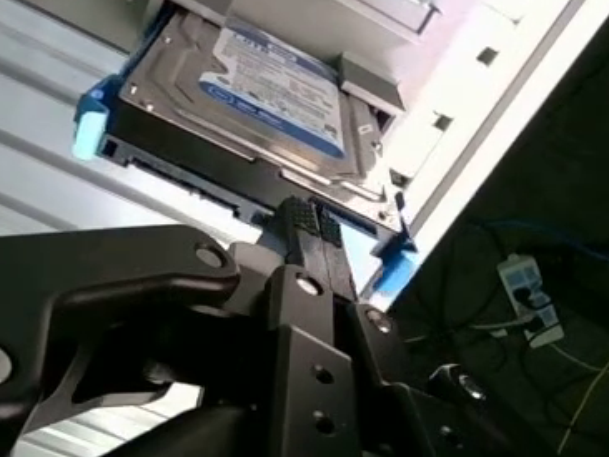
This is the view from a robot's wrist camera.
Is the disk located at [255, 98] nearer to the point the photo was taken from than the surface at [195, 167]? no
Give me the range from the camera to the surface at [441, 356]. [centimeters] about 147.3cm
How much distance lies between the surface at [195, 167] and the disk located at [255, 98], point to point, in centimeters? about 5.1cm
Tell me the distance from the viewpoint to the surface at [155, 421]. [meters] about 0.473m
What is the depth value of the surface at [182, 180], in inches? about 8.4in
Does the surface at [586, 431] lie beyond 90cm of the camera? yes
